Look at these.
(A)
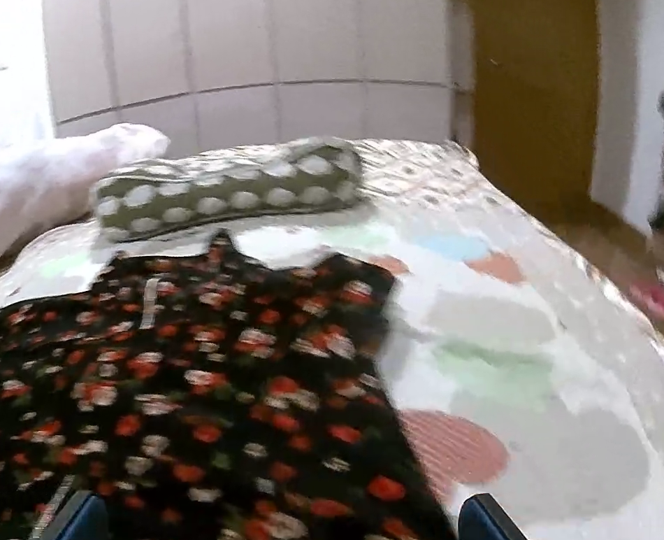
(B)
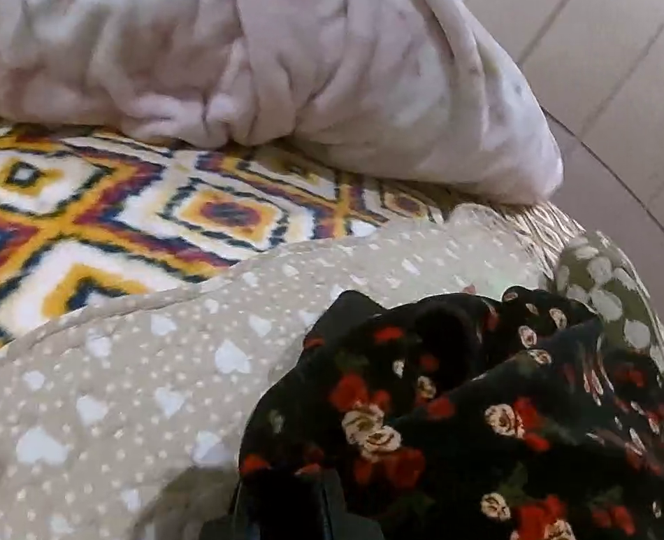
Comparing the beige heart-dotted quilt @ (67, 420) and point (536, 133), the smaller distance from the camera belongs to the beige heart-dotted quilt @ (67, 420).
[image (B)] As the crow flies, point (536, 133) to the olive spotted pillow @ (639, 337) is 33.3 cm.
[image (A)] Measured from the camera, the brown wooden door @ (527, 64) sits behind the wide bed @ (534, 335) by 213.3 cm.
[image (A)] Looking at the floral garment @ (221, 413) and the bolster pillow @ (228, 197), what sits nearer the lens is the floral garment.
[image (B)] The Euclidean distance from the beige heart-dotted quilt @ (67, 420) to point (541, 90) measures 223.4 cm.
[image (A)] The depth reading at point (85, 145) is 85.2 cm.
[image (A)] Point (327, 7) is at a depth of 187.6 cm.
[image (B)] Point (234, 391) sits 16.9 cm from the camera.
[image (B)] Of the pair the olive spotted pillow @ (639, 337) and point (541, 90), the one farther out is point (541, 90).
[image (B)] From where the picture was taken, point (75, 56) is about 24.8 cm away.
